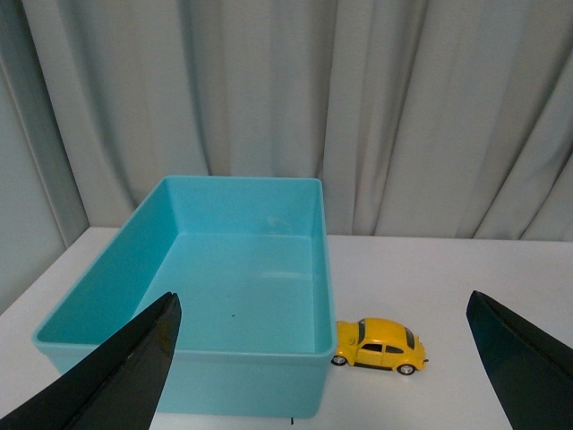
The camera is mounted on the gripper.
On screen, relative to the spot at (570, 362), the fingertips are higher.
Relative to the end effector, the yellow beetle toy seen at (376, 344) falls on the right.
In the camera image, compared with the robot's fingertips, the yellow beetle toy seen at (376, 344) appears lower.
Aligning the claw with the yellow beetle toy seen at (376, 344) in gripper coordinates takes 82 millimeters right and 217 millimeters down.
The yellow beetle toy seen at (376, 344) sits 357 millimeters from the camera.
